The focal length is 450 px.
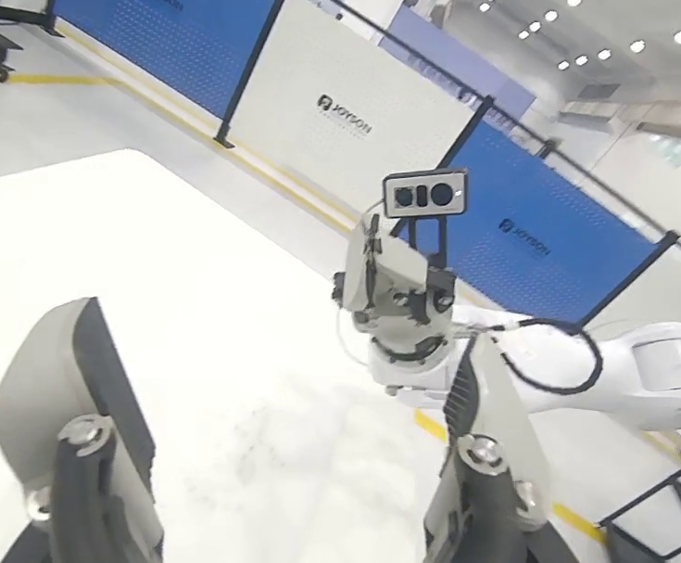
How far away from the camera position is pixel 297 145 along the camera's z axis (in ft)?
9.81

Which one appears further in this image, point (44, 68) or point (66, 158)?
point (44, 68)

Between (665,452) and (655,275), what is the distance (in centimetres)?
132.0

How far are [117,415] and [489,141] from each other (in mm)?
2988

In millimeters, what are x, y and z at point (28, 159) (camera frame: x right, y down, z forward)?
(-1286, -513, 1744)

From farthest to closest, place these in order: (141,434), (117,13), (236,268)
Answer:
1. (117,13)
2. (236,268)
3. (141,434)

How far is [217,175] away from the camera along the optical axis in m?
2.61

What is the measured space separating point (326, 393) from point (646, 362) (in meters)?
0.34

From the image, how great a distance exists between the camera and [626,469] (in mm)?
2593

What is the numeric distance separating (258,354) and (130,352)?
15.4 centimetres

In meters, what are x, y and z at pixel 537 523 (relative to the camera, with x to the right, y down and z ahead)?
(0.038, 0.046, 0.081)

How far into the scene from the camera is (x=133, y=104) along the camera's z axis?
2.79 m

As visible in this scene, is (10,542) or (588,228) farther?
(588,228)

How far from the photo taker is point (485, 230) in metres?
2.98

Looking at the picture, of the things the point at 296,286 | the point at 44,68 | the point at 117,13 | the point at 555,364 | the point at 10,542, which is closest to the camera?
the point at 10,542

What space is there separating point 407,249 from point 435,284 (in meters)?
0.04

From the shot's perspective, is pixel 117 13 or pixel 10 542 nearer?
pixel 10 542

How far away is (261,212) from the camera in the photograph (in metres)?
2.57

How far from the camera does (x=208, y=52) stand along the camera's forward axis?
9.403ft

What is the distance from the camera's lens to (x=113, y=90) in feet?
9.13

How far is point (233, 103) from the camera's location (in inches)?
116.10

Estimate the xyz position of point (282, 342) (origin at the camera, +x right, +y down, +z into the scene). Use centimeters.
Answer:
(-7.3, 7.7, 55.3)

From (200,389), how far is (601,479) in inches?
103.38
